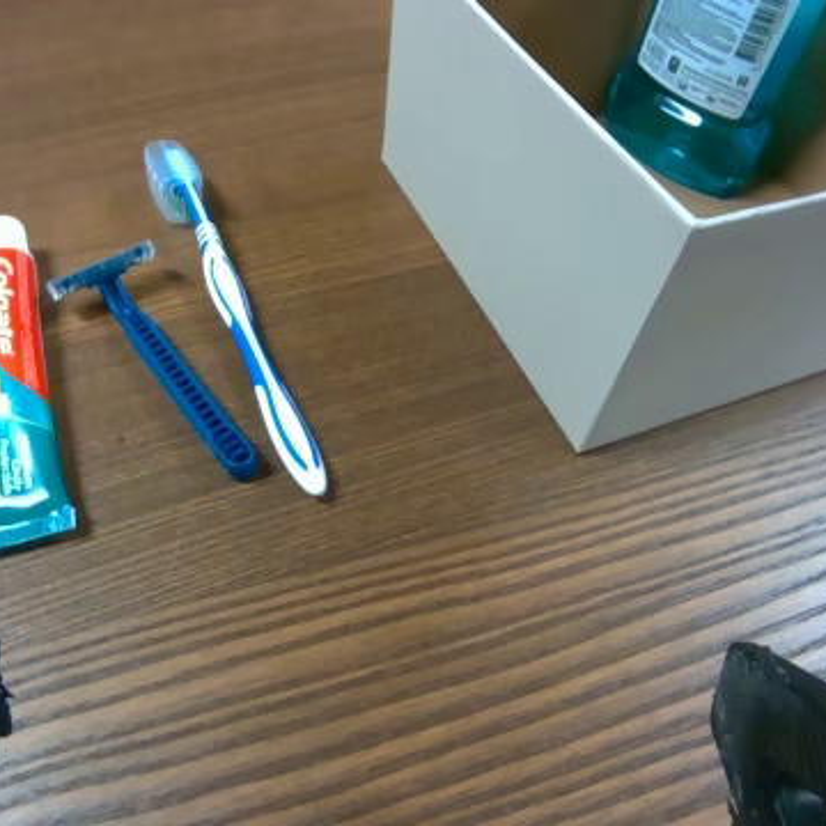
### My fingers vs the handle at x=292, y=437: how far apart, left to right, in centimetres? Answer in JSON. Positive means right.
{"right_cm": -2.3}

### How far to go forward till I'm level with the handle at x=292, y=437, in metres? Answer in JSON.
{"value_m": 0.152}

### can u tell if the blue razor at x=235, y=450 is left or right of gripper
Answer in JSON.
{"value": "left"}

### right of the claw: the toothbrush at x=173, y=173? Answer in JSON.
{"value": false}

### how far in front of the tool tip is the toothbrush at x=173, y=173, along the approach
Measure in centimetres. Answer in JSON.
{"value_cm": 25.6}

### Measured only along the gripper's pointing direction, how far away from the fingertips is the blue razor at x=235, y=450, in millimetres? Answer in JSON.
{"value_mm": 150}

